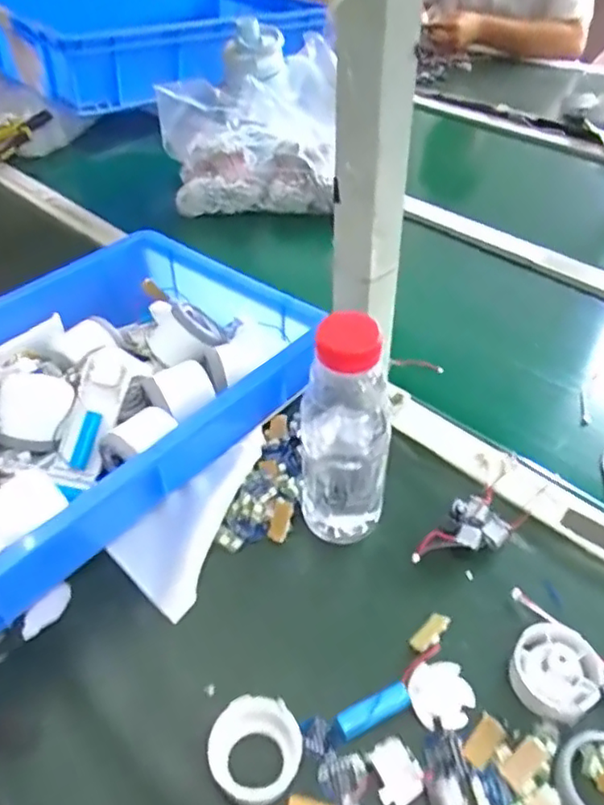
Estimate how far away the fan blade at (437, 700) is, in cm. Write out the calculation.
Edges: (445, 661), (445, 729)
True size ≈ 4.5 cm
Apparent size = 729 - 661 = 68 px
Focal length ≈ 630 px
Depth = focal length × true size / apparent size = 630 × 4.5 / 68 = 41.7 cm
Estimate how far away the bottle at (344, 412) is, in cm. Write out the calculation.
Edges: (344, 310), (344, 544)
True size ≈ 17.0 cm
Apparent size = 544 - 310 = 234 px
Depth = focal length × true size / apparent size = 630 × 17.0 / 234 = 45.8 cm
